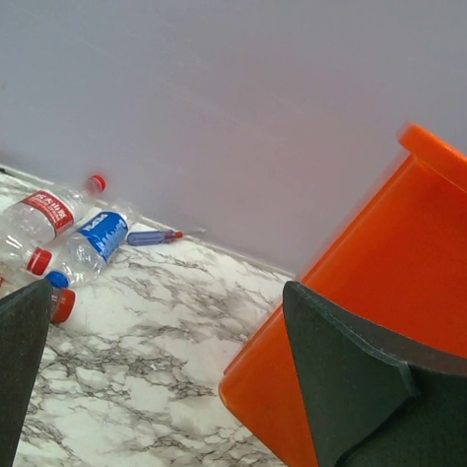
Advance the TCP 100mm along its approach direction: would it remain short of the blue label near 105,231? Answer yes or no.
yes
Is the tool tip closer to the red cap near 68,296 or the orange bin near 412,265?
the orange bin
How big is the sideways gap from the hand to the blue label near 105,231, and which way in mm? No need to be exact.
left: 108mm
